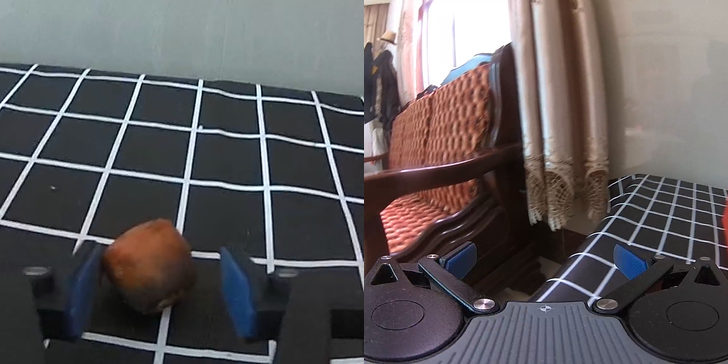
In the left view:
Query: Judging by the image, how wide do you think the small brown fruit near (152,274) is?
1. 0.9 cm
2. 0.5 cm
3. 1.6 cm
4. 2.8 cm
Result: 4
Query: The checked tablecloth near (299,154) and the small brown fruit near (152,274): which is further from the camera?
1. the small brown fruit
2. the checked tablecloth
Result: 2
